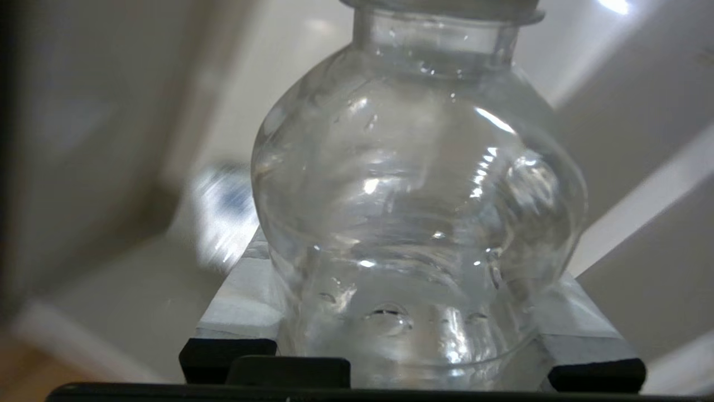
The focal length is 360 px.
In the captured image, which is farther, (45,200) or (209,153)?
(209,153)

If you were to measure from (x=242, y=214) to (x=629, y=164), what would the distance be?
0.34 metres

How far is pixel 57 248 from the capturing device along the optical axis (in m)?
0.29

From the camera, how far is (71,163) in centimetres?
24.7

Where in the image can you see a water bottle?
[419, 223]

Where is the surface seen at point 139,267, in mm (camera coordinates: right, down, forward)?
(-217, 61, 361)

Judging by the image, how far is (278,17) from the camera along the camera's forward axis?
305 millimetres

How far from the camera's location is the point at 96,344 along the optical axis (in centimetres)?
28.8

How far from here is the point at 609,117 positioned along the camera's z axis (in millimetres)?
284

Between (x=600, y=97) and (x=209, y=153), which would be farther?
(x=209, y=153)

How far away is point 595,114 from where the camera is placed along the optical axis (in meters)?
0.29

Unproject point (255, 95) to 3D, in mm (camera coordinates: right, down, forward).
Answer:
(-94, -103, 336)

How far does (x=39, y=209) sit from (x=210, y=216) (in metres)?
0.13

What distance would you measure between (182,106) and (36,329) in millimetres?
220

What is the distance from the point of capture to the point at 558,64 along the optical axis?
0.909 ft

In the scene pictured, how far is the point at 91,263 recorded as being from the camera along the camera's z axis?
0.33 m

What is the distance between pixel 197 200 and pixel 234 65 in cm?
13.3
